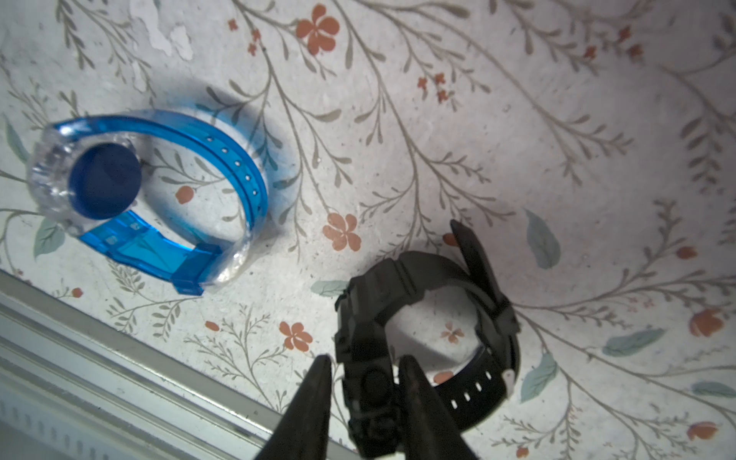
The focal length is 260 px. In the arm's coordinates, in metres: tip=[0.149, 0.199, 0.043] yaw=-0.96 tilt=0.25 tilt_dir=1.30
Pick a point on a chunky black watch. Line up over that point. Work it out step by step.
Chunky black watch: at (471, 391)
Where the gripper would land: (366, 372)
Error right in the picture ≈ 0.044 m
Error up in the picture ≈ -0.022 m
Picture right, in the arm's axes = (cos(yaw), sin(yaw)) = (cos(-0.96), sin(-0.96)) = (0.574, -0.819)
Picture up, in the arm's axes = (-sin(yaw), cos(yaw)) = (0.819, 0.574)
Move = error right * picture right + error up * picture up = 0.044 * (0.574, -0.819) + (-0.022) * (0.819, 0.574) = (0.007, -0.049) m
Target = tip + move = (0.149, 0.199) + (0.007, -0.049) = (0.156, 0.150) m
Distance to move = sqrt(0.007^2 + (-0.049)^2) = 0.049 m
Lined up already (within 0.02 m)? 0.049 >= 0.02, so no
